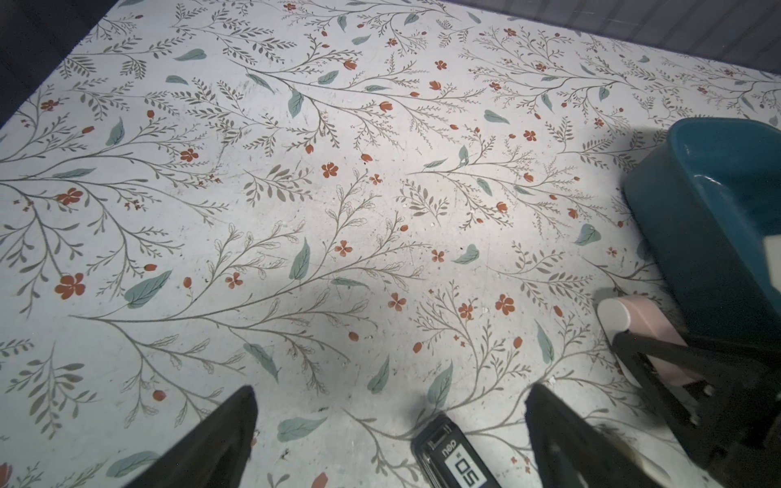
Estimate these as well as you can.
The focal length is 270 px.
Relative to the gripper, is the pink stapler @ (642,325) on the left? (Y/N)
N
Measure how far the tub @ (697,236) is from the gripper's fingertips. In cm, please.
29.5 cm
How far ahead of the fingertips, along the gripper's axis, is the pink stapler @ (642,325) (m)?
0.098 m
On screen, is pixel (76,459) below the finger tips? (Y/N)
Y
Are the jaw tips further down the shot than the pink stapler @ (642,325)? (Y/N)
Y
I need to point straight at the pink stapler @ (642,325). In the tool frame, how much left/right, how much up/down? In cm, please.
right 19.5 cm; down 5.9 cm
